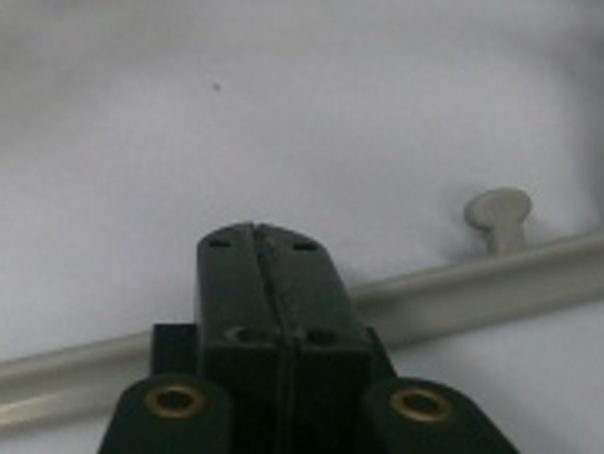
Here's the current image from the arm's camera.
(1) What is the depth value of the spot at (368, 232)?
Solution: 0.131 metres.
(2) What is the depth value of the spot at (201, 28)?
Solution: 0.147 metres.
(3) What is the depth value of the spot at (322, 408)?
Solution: 0.075 metres.
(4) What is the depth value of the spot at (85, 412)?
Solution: 0.091 metres.
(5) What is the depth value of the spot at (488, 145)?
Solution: 0.142 metres.
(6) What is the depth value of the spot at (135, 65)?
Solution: 0.141 metres.
